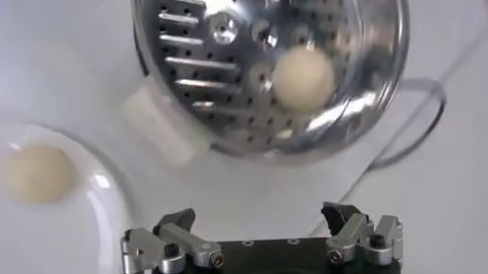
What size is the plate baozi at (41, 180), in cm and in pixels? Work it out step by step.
Actual size ≈ 8.2 cm
Edge pixels: (41, 144), (41, 203)
Apparent size = 203 - 144 = 59 px
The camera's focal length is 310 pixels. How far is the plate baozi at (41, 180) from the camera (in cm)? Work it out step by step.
Distance from the camera = focal length * actual size / apparent size = 310 * 8.2 / 59 = 43.1 cm
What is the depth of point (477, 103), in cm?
66.2
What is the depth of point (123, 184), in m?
0.47
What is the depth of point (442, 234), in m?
0.67
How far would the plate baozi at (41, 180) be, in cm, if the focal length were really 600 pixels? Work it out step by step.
Distance from the camera = focal length * actual size / apparent size = 600 * 8.2 / 59 = 83.4 cm
